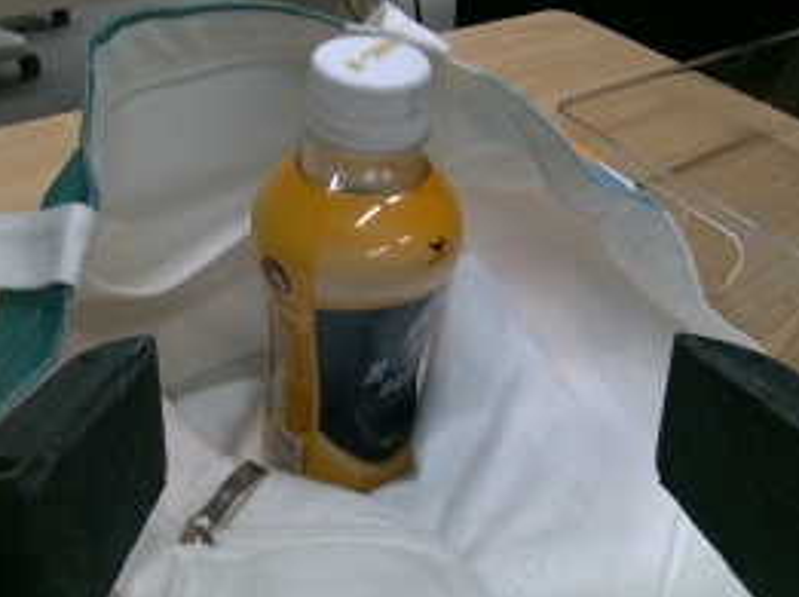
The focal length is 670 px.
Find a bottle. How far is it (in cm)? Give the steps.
Location: (353, 206)
Opposite edges: (253, 237), (447, 280)
Size in the image = √((447 − 253)² + (280 − 237)²) = 199 px
Real size ≈ 5.4 cm
Depth = focal length × real size / size in the image = 670 × 5.4 / 199 = 18.2 cm
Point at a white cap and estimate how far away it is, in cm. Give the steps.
Location: (368, 78)
Opposite edges: (307, 93), (430, 93)
Size in the image = 430 − 307 = 123 px
Real size ≈ 2.9 cm
Depth = focal length × real size / size in the image = 670 × 2.9 / 123 = 15.8 cm
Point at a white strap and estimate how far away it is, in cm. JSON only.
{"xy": [1, 249], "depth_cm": 20.0}
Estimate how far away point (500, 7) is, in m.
1.446
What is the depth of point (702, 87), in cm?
42.7
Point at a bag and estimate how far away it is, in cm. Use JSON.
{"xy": [515, 577], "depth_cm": 22.9}
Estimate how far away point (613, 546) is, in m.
0.246
